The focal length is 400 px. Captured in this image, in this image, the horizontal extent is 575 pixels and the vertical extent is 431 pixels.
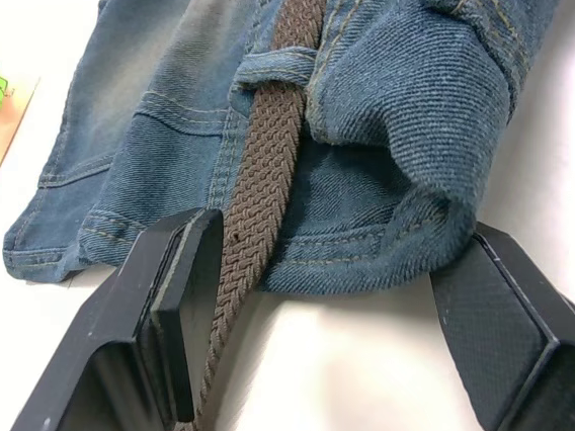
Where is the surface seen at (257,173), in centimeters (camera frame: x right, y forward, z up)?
(-0.9, 11.8, 1.2)

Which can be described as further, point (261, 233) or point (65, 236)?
point (65, 236)

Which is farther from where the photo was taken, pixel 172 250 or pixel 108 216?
pixel 108 216

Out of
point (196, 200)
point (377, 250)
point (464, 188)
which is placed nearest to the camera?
point (464, 188)

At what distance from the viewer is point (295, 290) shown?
10.9 cm

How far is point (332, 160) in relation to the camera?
0.111 meters

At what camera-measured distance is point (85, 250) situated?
15.5 centimetres

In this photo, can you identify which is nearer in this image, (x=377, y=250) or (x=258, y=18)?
(x=377, y=250)

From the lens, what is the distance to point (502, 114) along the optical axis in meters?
0.077

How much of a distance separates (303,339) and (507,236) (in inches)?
2.83

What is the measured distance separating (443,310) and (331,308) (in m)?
0.048

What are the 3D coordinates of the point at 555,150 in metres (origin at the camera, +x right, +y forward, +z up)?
(0.074, 0.108, 0.018)

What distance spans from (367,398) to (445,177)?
0.071 m

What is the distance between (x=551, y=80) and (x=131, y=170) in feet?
0.473

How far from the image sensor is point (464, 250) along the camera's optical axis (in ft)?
0.231

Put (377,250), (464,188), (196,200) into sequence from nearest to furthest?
(464,188) < (377,250) < (196,200)

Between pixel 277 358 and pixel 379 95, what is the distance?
0.086 meters

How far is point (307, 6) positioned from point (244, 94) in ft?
0.111

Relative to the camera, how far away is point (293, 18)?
0.415ft

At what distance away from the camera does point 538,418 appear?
0.197ft

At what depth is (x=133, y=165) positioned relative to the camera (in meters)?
0.153

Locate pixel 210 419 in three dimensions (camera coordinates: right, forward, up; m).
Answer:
(-0.026, 0.130, -0.067)

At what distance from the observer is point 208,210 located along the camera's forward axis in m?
0.083
